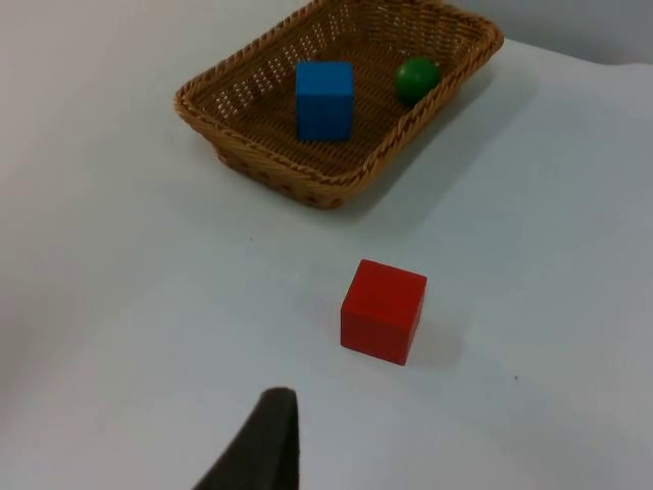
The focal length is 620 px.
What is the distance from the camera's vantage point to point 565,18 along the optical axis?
706mm

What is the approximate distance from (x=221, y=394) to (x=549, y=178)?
35.1cm

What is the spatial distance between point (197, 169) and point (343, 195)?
6.49 inches

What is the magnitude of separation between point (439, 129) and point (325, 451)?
1.146 feet

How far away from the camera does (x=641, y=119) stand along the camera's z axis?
2.051ft

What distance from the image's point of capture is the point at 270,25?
73.8 centimetres

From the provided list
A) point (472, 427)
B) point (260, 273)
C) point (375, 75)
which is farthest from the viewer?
point (375, 75)

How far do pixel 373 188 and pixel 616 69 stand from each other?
329mm

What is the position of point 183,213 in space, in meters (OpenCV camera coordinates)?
(-0.124, -0.043, 0.541)

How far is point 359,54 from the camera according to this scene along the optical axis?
675 millimetres

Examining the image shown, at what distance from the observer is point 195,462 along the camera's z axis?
0.399 m

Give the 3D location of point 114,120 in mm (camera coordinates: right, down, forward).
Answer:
(-209, -141, 622)

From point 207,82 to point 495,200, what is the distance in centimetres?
27.5

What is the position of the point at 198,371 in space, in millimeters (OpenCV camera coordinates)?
(-90, 77, 442)

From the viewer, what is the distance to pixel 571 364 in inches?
17.52

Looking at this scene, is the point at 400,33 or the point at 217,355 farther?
the point at 400,33

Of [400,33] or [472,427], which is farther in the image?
[400,33]

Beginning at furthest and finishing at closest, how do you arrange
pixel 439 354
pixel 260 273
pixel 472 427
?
pixel 260 273 → pixel 439 354 → pixel 472 427

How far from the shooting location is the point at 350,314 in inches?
16.44

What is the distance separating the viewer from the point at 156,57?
693 millimetres

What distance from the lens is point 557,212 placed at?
542mm

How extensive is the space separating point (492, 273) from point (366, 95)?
0.777ft
